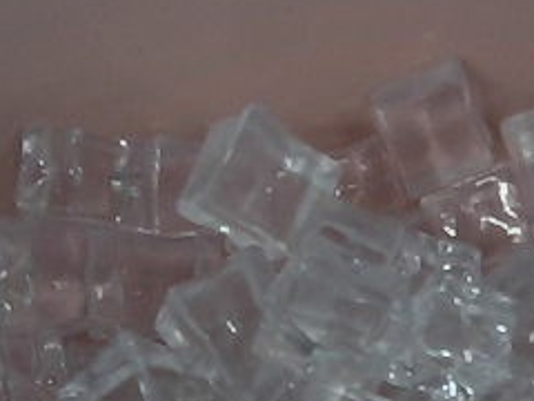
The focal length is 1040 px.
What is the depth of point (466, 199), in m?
0.222
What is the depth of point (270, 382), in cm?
18.9
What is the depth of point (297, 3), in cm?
22.2
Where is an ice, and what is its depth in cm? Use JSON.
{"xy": [256, 179], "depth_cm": 20.7}
